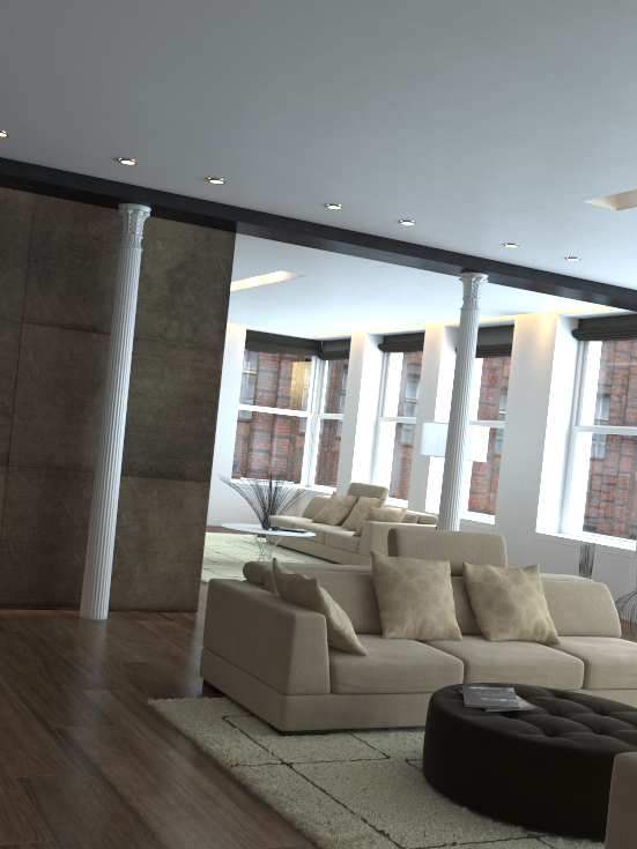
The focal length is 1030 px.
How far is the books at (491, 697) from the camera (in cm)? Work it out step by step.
Edge pixels: (463, 697), (518, 699)
Real span ≈ 23.5 cm
Span in the image = √((518 − 463)² + (699 − 697)²) = 55 px
Distance = focal length × real span / span in the image = 1030 × 23.5 / 55 = 440.1 cm
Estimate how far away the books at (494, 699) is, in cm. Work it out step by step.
Edge pixels: (464, 704), (534, 705)
Real span ≈ 29.4 cm
Span in the image = √((534 − 464)² + (705 − 704)²) = 70 px
Distance = focal length × real span / span in the image = 1030 × 29.4 / 70 = 432.6 cm
